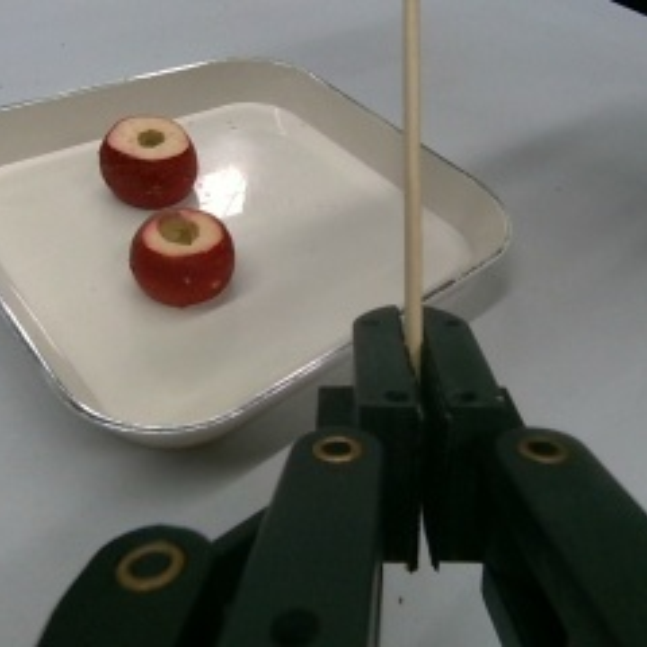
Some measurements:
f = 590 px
Which way should the camera pan to push the shallow white tray at pixel 160,370 out of the frame as quickly as possible: left or right?
right
Which way, right or left, should the red speckled fruit at pixel 149,157 be pushed, as seen from the camera, to bring it to the middle of the picture?
right
